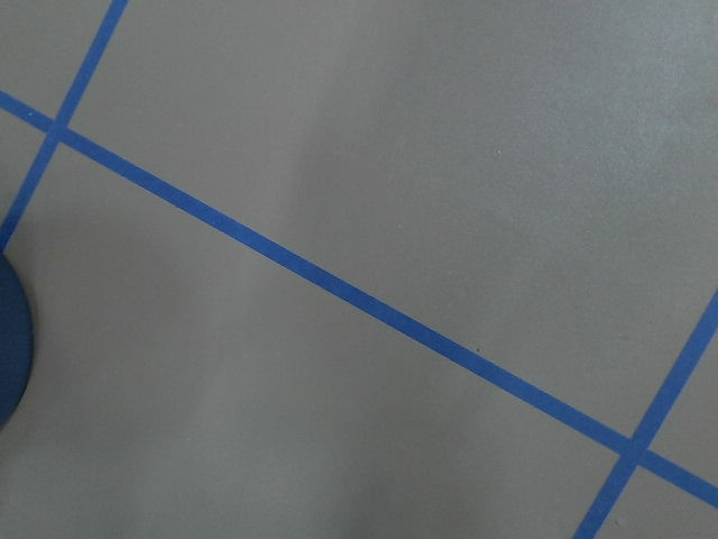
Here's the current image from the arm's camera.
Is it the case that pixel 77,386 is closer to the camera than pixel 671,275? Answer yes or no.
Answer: no
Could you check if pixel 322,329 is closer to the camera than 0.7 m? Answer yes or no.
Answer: yes
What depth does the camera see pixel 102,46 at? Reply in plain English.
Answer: Roughly 0.326 m.
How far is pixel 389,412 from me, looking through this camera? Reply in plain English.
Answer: 0.299 m from the camera.
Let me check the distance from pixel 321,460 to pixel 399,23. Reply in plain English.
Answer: Just about 0.260 m.
